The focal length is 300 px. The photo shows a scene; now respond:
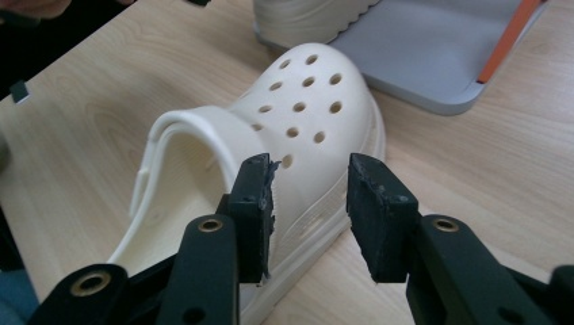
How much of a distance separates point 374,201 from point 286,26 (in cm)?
22.5

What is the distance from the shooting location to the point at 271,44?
31.6 cm

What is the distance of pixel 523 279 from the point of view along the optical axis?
6.2 cm

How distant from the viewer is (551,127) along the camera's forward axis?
20.2 cm

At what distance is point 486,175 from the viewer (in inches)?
7.74

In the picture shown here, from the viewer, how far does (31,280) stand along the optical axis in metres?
0.242

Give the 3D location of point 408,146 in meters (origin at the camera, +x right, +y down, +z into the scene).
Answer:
(0.092, -0.011, 0.221)

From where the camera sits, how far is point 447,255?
0.060 m

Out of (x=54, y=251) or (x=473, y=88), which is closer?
(x=473, y=88)

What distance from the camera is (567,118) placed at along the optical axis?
203mm

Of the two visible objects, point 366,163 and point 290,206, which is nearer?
point 366,163

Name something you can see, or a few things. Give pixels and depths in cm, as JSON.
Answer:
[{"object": "clog", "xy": [291, 129], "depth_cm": 17.1}]

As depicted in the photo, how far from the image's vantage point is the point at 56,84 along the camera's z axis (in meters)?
0.389

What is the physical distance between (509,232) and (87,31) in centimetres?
59.0

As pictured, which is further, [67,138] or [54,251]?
[67,138]

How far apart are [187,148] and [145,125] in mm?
160

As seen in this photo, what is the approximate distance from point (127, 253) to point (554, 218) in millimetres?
276

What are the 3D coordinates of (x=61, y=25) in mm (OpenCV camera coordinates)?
(-348, -213, 453)
